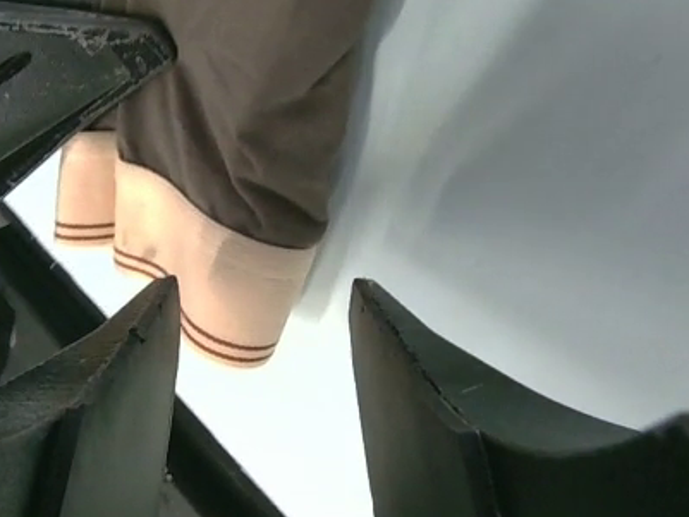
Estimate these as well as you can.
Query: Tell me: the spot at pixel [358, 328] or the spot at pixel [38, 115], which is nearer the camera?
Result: spot at pixel [358, 328]
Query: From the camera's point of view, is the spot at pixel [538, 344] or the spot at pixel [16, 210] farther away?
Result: spot at pixel [16, 210]
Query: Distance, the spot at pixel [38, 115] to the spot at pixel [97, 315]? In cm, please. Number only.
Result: 13.2
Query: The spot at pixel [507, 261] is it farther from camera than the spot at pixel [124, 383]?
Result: Yes
